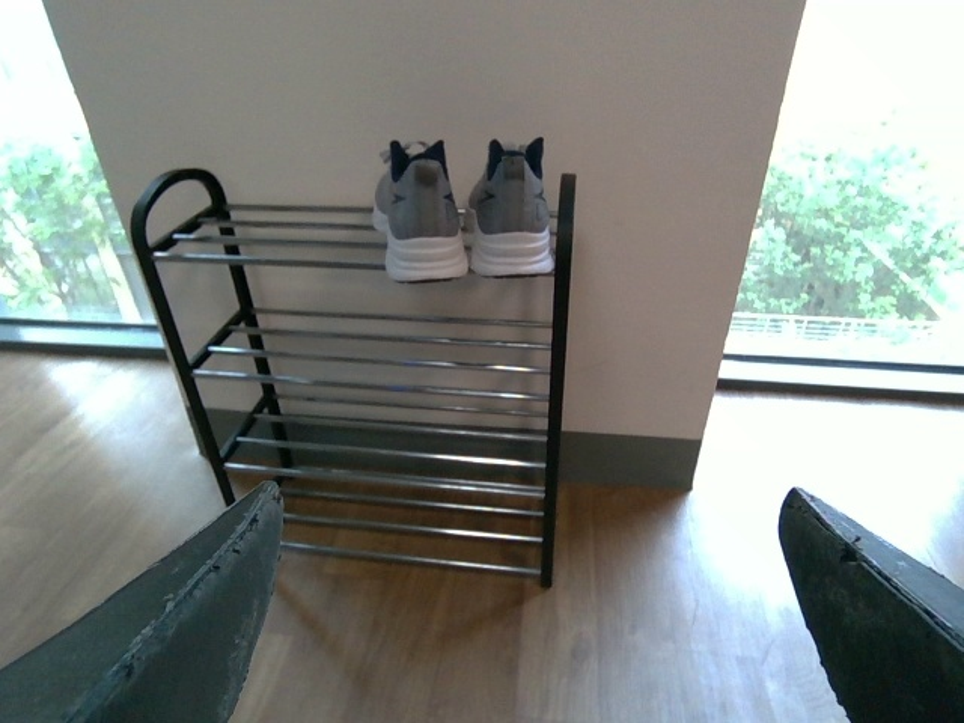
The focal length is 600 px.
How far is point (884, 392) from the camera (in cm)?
126.3
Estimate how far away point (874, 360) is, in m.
1.35
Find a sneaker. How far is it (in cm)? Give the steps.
Position in the image: (416, 214)
Edge pixels: (401, 145), (428, 281)
Span in pixels = sqrt((428 - 401)**2 + (281 - 145)**2) = 139 px
Physical span ~ 12.9 cm
Distance from the camera = focal length * physical span / span in pixels = 600 * 12.9 / 139 = 55.7 cm
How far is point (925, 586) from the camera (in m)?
0.07
